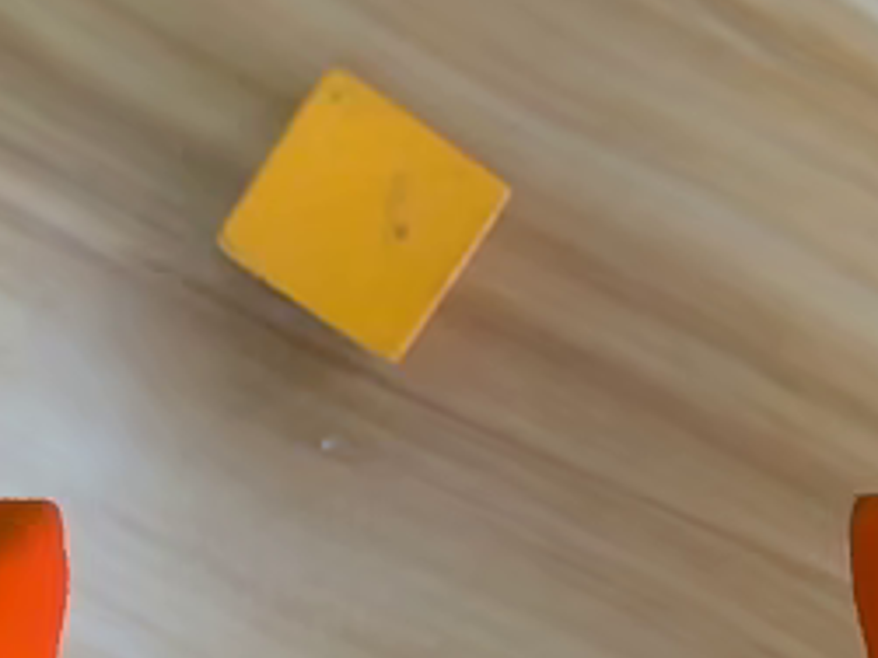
From the image, the width of the yellow cube seen at (365, 215) is estimated at 4 cm.
The yellow cube seen at (365, 215) lies at roughly 25 cm from the camera.
